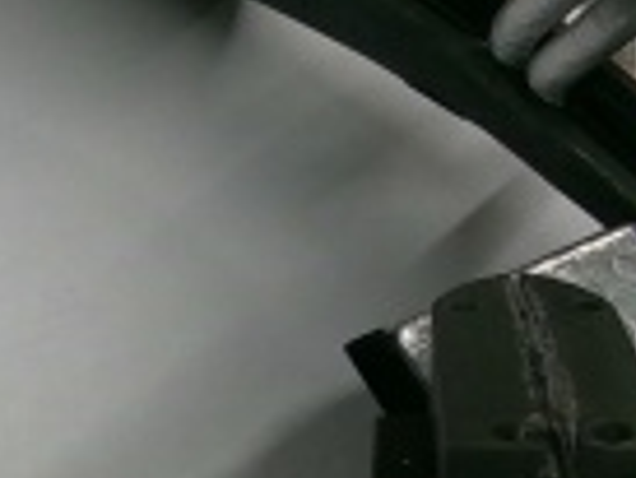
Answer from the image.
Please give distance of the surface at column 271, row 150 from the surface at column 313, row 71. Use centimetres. 2.2 centimetres.
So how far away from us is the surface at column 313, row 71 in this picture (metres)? 0.212 metres.
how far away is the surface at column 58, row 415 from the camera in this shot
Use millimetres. 170 millimetres.
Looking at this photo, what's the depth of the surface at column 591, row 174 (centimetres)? 11.8 centimetres.
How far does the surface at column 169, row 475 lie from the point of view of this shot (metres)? 0.165 metres.
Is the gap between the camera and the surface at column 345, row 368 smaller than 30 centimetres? Yes.
